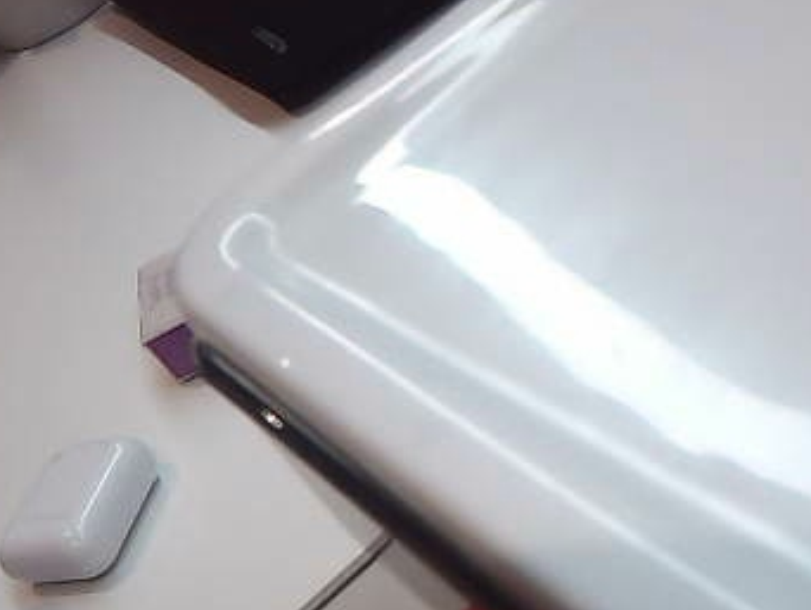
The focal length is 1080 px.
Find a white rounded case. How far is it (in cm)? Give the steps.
Pixel: (81, 511)
Endpoints: (38, 585), (123, 437)
Size in pixels = sqrt((123 - 38)**2 + (585 - 437)**2) = 171 px
Physical size ~ 5.7 cm
Distance from the camera = focal length * physical size / size in pixels = 1080 * 5.7 / 171 = 36.0 cm
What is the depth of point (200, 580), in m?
0.35
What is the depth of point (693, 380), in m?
0.09
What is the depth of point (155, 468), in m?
0.39
